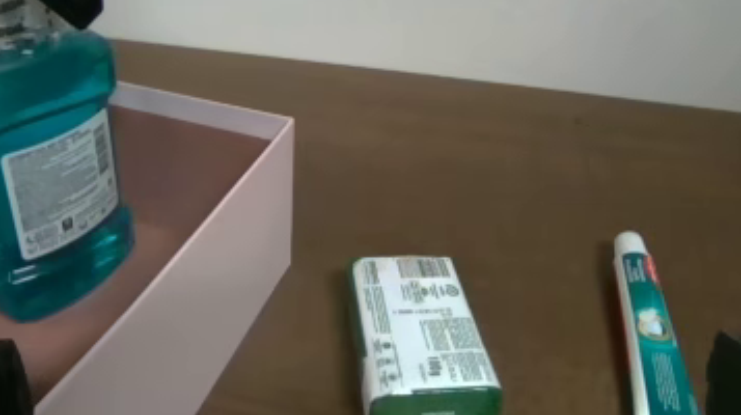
For alignment with the bottle located at (x=28, y=90), is a rightward move of the end effector required? (Y/N)
Answer:
N
Distance from the jaw tips to the bottle located at (x=28, y=90) along the approach axis? Tell me briefly.
Answer:
18.9cm or so.
How should I move, left or right, to get my gripper in line with the green-and-white carton located at (x=428, y=374)? Tell me briefly.
Answer:
Confirmed: right.
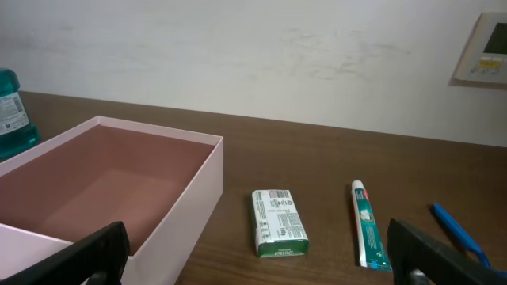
For alignment with the green-and-white carton located at (x=280, y=234), is a rightward move of the end effector required? (Y/N)
Answer:
Y
Distance from the jaw tips to the green-and-white carton located at (x=280, y=234) along the approach axis? Tell me briefly.
Answer:
14.2cm or so.
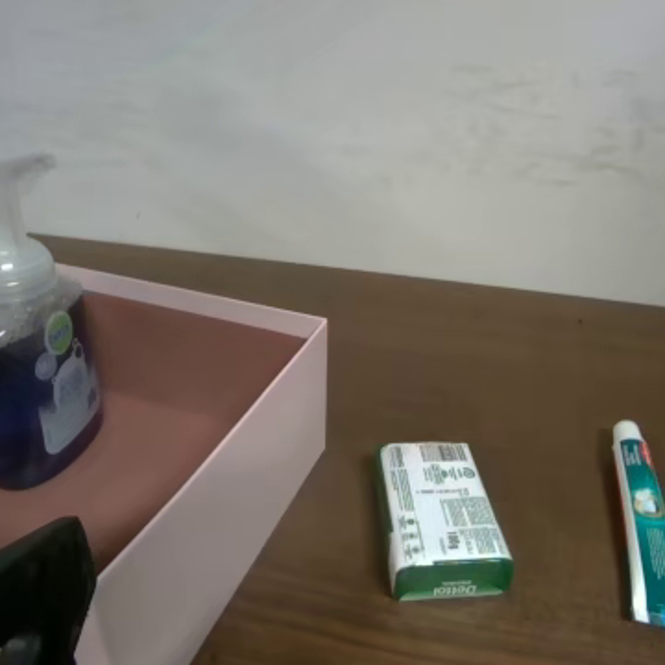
For alignment with the green-and-white carton located at (x=447, y=547), is a rightward move of the end effector required? (Y/N)
Answer:
Y
Distance from the jaw tips to the green-and-white carton located at (x=447, y=547) along the approach axis? Tell me briefly.
Answer:
14.2cm or so.
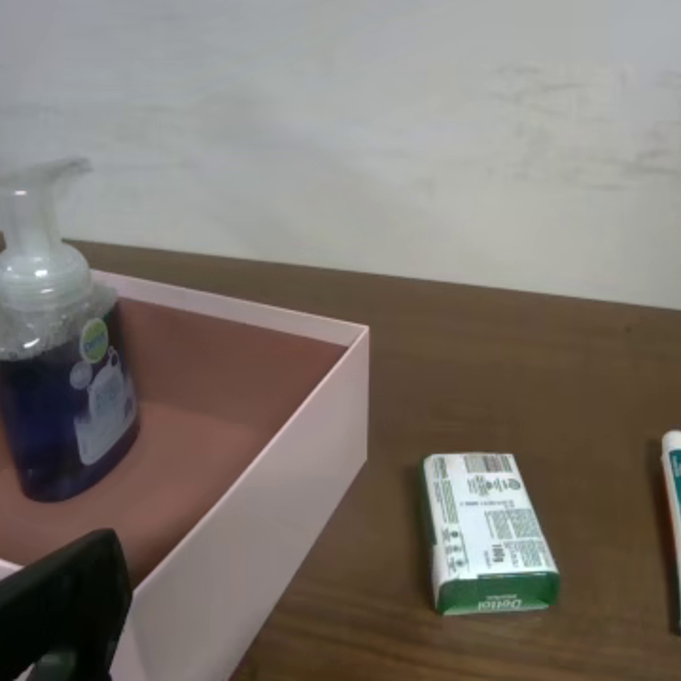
For alignment with the bottle located at (x=46, y=333), is a rightward move of the end effector required? (Y/N)
Answer:
N
Distance from the jaw tips to the bottle located at (x=46, y=333) along the approach axis? Tell me briefly.
Answer:
19.6cm or so.
